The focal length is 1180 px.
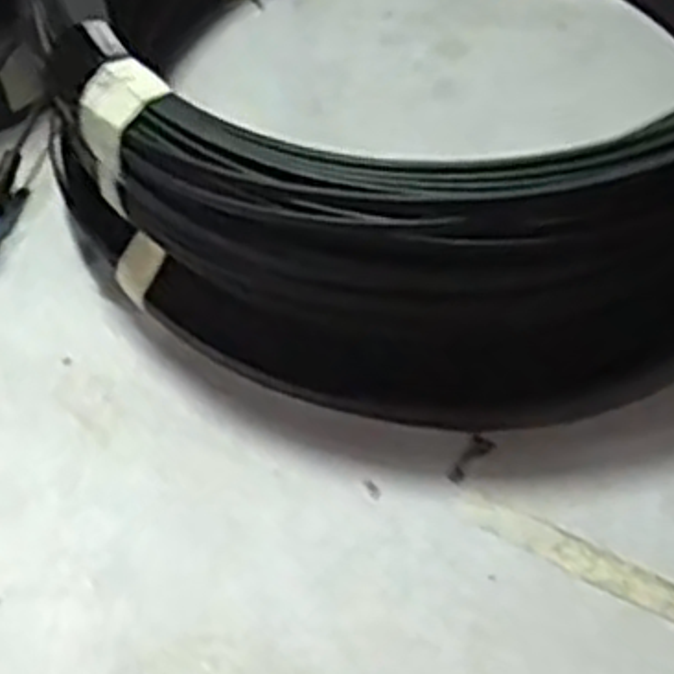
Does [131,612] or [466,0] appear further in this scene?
[466,0]

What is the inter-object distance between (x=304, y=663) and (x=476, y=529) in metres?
0.071

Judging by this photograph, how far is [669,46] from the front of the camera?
0.525 m

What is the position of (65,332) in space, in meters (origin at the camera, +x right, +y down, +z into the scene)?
(-0.103, -0.002, 0.442)

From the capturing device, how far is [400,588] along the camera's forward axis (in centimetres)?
38.4

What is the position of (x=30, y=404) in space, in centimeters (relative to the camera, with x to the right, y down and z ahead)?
(-11.2, 2.4, 42.6)

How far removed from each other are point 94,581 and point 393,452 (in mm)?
109

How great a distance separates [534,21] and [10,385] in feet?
0.948

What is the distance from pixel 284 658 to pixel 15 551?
0.322 ft

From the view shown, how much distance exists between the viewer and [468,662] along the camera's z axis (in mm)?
371

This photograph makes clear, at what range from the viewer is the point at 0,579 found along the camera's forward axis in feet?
1.280

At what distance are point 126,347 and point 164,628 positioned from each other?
0.109m

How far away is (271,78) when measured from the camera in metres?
0.519

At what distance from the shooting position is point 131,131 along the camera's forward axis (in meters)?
0.351

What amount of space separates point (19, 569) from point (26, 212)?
15.4 centimetres

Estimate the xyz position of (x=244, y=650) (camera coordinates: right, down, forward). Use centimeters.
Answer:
(-2.9, 9.7, 37.3)

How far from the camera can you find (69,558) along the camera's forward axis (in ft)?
1.290

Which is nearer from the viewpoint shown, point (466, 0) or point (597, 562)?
point (597, 562)

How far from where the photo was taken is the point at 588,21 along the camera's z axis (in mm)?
539

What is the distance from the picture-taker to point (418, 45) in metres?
0.525
